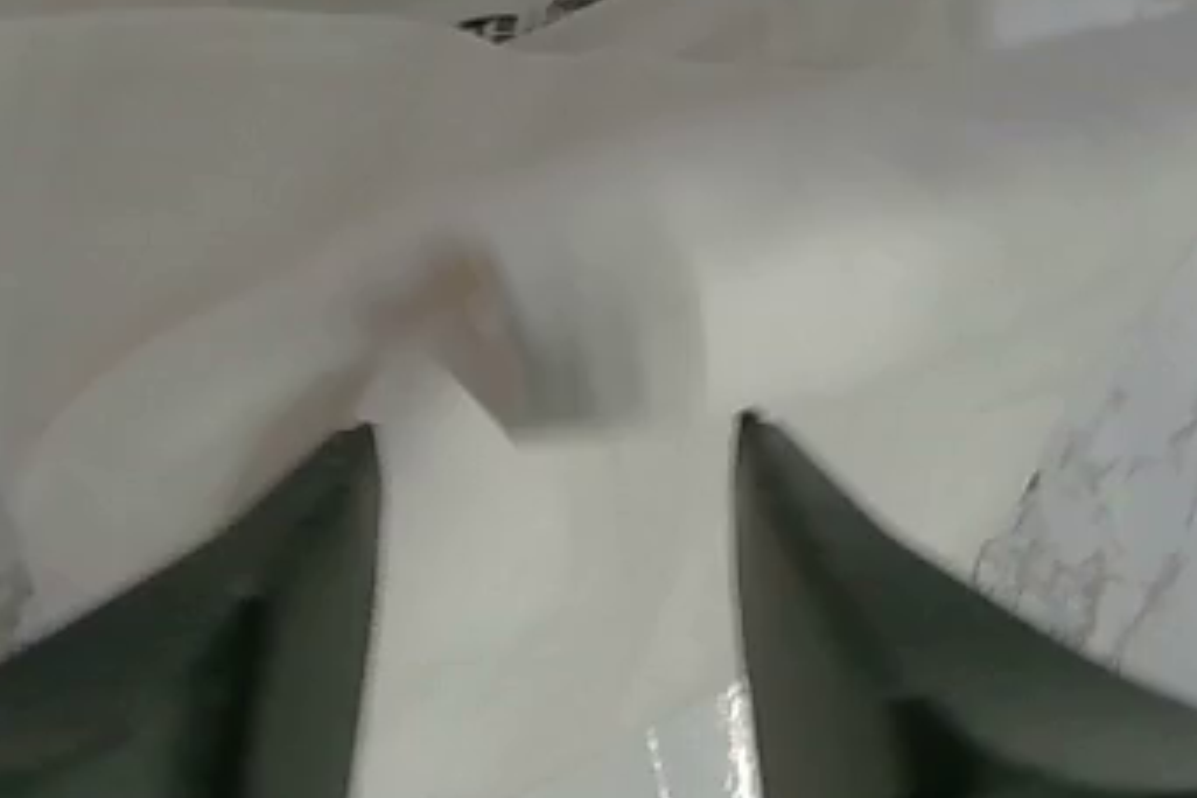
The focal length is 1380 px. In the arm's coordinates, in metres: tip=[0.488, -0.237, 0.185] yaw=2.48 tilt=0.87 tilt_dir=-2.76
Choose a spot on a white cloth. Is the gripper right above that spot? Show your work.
White cloth: pixel (246, 208)
Where the gripper would land: (178, 259)
Gap right in the image ≈ 0.015 m
Gap up in the image ≈ 0.010 m
Image right, in the arm's axes = (cos(yaw), sin(yaw)) = (cos(2.48), sin(2.48)) = (-0.789, 0.614)
Image up, in the arm's axes = (-sin(yaw), cos(yaw)) = (-0.614, -0.789)
Move = gap right × image right + gap up × image up = 0.015 × (-0.789, 0.614) + 0.010 × (-0.614, -0.789) = (-0.018, 0.001) m
Goal = tip + move = (0.488, -0.237) + (-0.018, 0.001) = (0.470, -0.236) m
Length of the move = √((-0.018)² + 0.001²) = 0.018 m
Lined up (within 0.02 m)? 0.018 < 0.02, so yes
